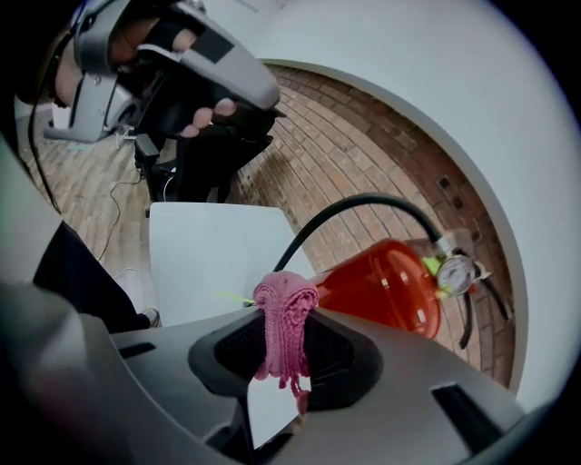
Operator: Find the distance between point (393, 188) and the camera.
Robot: 390 mm.
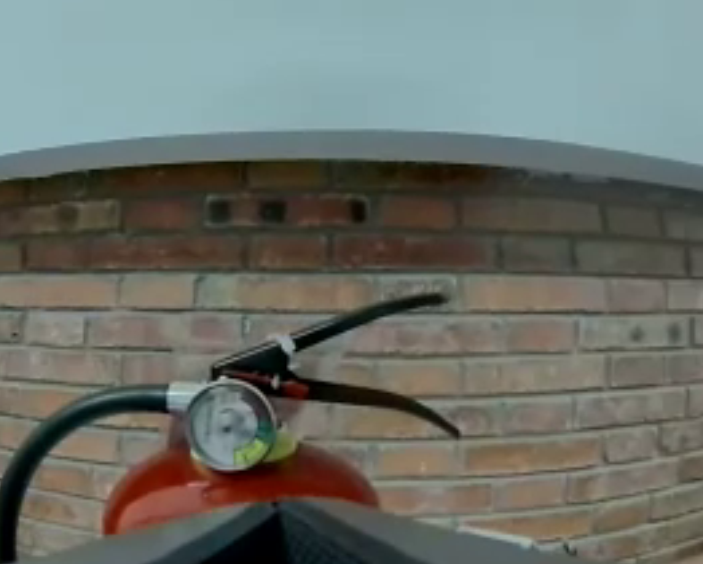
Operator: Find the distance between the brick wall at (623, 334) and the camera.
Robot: 599 mm.
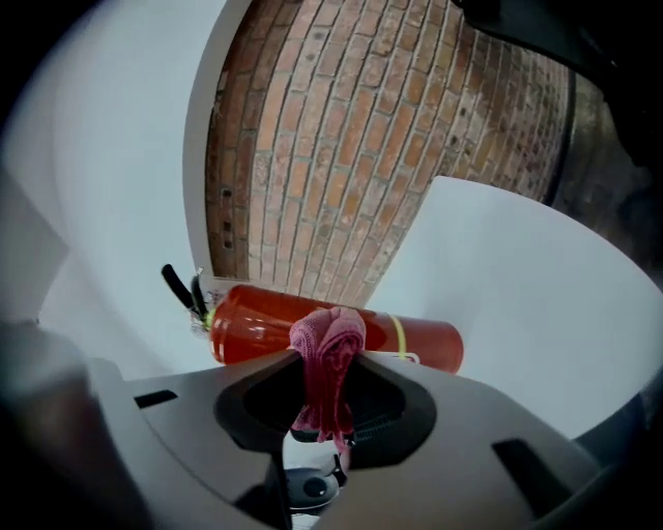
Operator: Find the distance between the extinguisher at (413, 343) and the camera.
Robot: 203 mm.
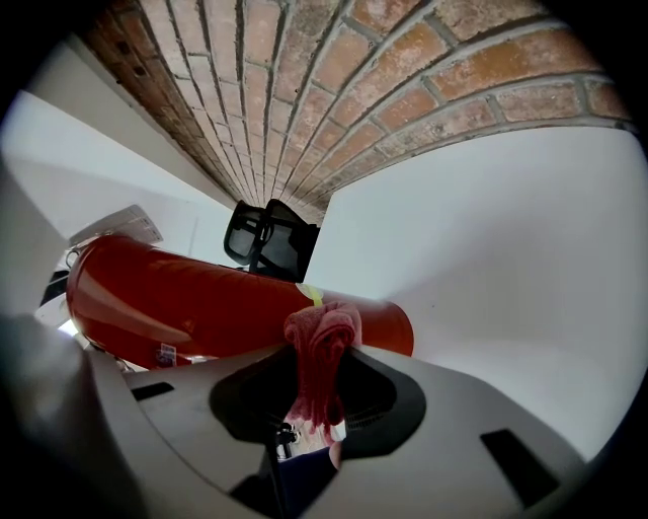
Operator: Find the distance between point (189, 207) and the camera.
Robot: 1940 mm.
